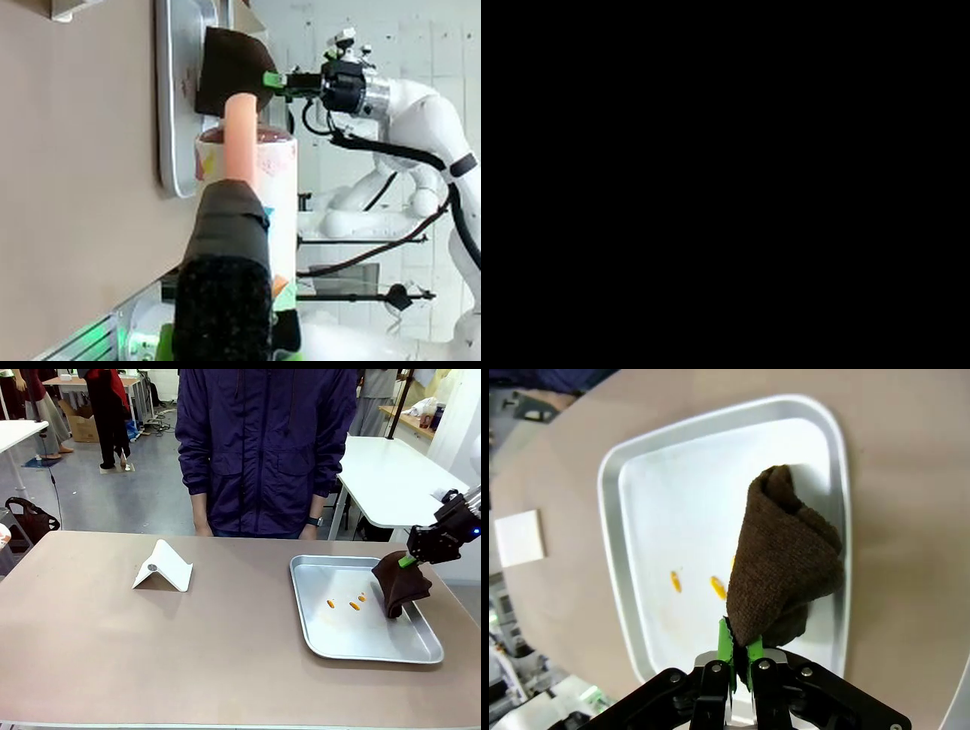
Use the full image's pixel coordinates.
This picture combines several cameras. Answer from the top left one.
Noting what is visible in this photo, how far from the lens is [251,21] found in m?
2.68

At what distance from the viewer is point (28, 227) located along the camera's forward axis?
1.811ft

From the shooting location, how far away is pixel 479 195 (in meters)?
1.04

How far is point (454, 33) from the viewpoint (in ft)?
12.13

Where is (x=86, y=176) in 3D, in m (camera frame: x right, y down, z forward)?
(-0.169, -0.004, 0.674)

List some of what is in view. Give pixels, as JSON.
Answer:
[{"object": "tray", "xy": [176, 78]}]

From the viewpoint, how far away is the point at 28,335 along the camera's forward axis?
0.55m

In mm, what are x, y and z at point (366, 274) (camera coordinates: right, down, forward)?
(589, 434, 2842)

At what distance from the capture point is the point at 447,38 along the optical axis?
3.71 m

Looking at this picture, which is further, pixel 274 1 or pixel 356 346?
pixel 274 1

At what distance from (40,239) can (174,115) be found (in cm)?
44.2

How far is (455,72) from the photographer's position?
12.193 ft

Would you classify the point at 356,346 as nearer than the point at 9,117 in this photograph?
No

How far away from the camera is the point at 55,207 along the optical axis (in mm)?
605

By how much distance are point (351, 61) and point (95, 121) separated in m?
0.58

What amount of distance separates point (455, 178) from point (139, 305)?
25.12 inches

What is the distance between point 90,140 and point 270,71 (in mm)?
498

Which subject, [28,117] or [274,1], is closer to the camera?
[28,117]
